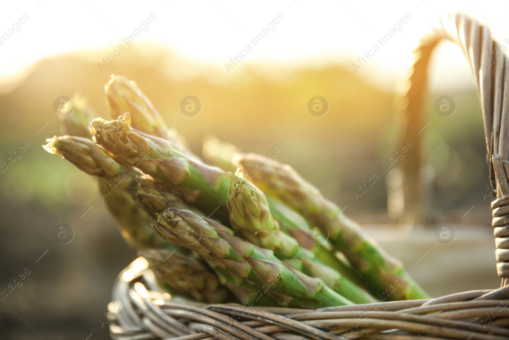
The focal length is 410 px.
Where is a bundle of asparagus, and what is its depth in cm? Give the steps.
Location: (225, 219)
Edges: (54, 137), (421, 298)
Apparent span = √((421 − 54)² + (298 − 137)²) = 401 px
Physical span ≈ 15.7 cm
Depth = focal length × physical span / apparent span = 410 × 15.7 / 401 = 16.1 cm
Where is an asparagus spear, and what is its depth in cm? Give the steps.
Location: (194, 180)
Edges: (92, 123), (352, 276)
Apparent span = √((352 − 92)² + (276 − 123)²) = 302 px
Physical span ≈ 11.2 cm
Depth = focal length × physical span / apparent span = 410 × 11.2 / 302 = 15.2 cm
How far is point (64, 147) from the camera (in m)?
0.15
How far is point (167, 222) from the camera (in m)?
0.14
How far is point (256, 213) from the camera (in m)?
0.15
